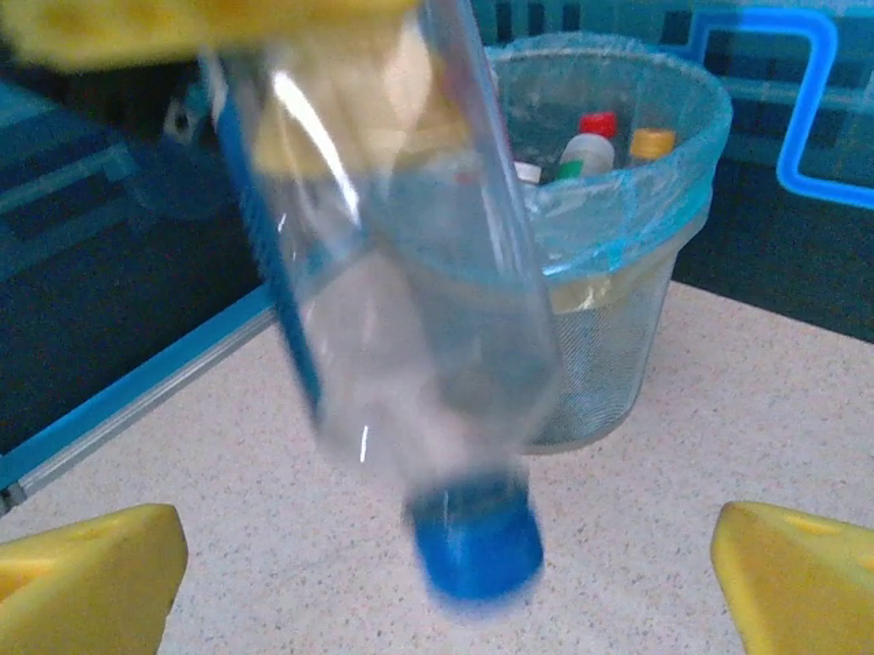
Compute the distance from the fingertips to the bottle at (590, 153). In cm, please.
38.9 cm
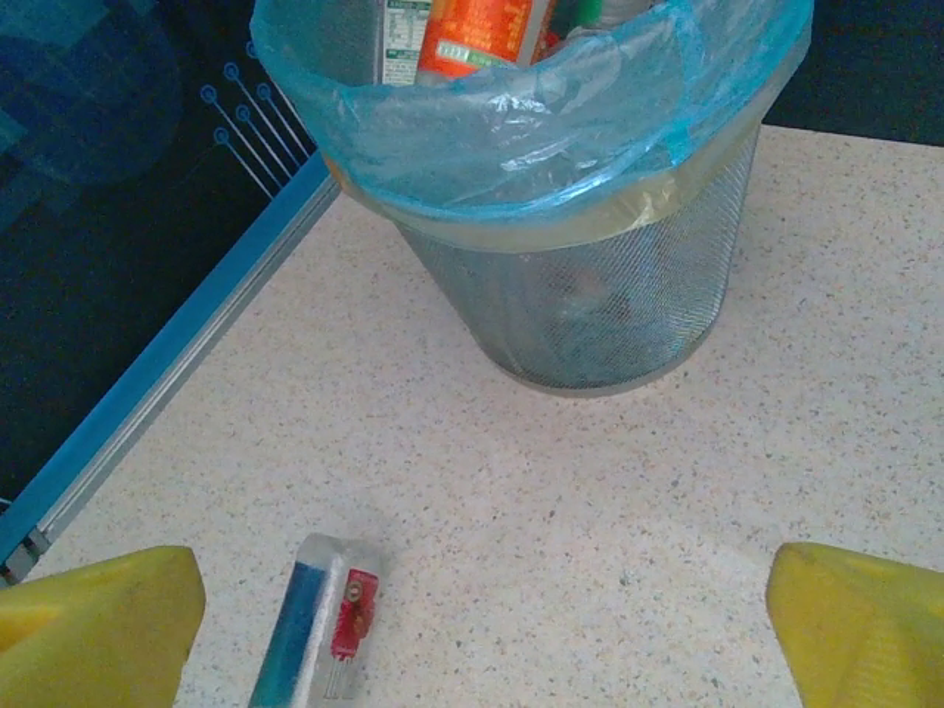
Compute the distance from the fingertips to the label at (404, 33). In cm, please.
31.9 cm
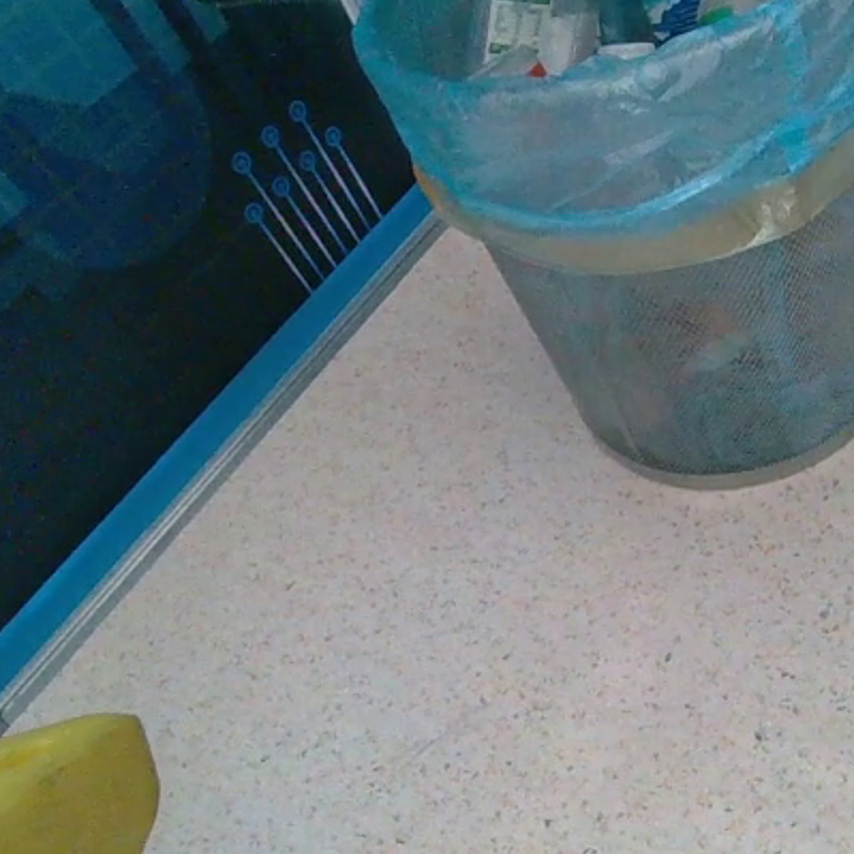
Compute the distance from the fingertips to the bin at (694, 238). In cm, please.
26.1 cm
